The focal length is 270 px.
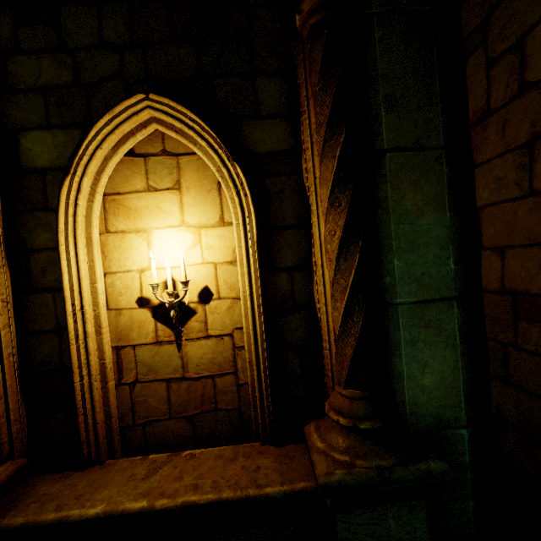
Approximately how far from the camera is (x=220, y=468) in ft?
9.06

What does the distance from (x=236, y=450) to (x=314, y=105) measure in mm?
3855

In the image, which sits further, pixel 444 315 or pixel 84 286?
pixel 84 286

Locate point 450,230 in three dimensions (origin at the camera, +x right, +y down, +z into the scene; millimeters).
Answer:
(1663, -372, 2504)

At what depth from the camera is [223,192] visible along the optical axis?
3.21m

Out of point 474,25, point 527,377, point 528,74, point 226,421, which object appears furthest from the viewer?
point 226,421

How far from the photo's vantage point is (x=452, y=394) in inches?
99.6

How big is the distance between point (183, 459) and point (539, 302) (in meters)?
3.53

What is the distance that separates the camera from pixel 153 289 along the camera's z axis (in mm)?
3018

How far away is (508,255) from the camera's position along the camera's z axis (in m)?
2.08

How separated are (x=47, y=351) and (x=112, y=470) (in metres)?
1.46

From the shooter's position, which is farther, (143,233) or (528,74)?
(143,233)

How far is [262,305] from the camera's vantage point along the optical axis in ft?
9.73

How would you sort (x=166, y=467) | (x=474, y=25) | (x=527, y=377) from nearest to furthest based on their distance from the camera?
(x=527, y=377) < (x=474, y=25) < (x=166, y=467)

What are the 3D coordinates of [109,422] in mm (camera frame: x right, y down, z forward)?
(-1849, 1742, 3105)

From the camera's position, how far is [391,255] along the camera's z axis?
2.48m

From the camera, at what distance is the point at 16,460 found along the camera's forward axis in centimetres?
287

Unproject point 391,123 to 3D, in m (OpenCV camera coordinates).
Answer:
(1.11, -1.34, 2.46)

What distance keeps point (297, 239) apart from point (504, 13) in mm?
2307

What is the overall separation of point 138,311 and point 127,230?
96 centimetres

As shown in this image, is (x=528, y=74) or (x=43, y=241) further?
(x=43, y=241)

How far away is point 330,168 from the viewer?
266 cm

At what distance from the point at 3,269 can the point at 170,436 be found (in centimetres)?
260
